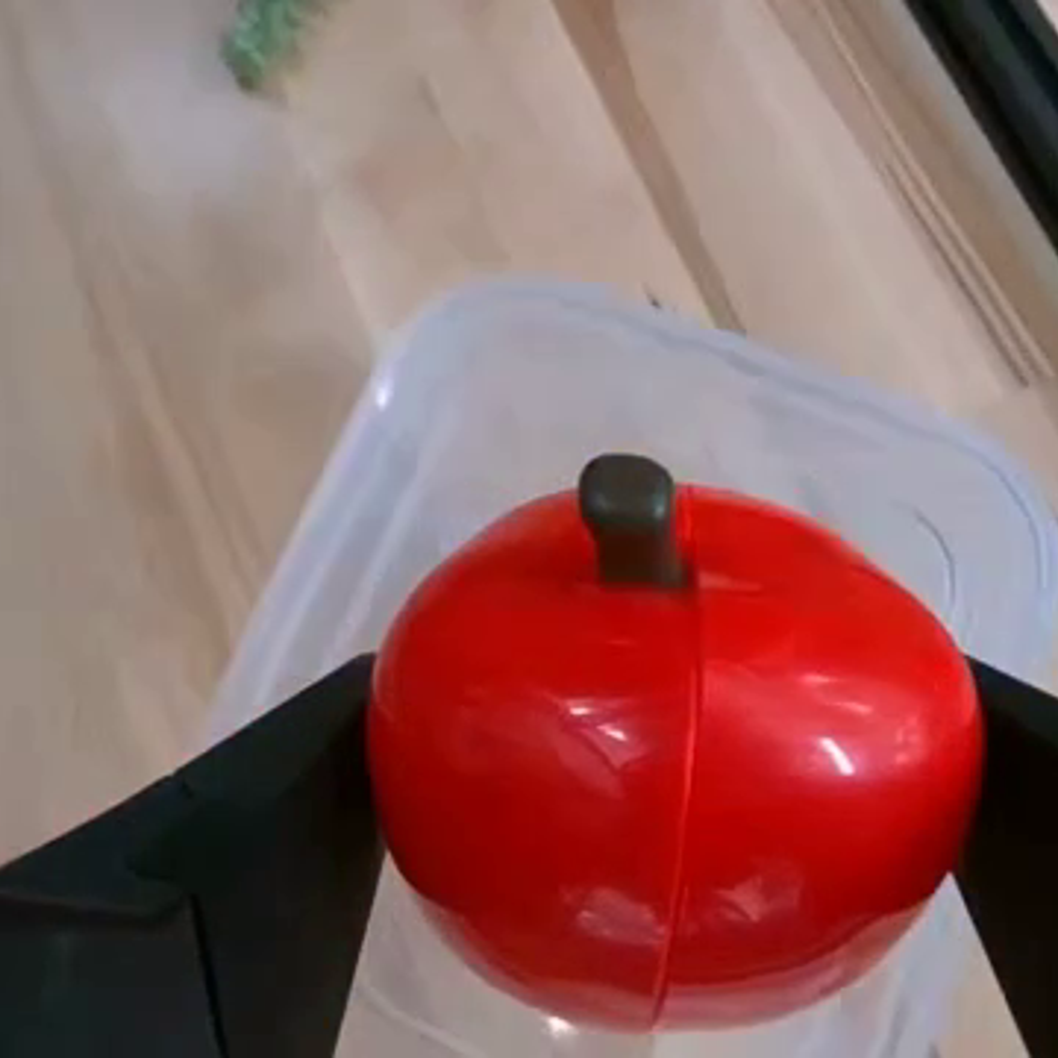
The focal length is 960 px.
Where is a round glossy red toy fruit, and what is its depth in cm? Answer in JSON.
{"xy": [680, 730], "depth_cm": 7.6}
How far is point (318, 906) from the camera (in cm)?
8.0
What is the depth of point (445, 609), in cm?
8.6
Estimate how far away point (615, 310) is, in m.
0.260
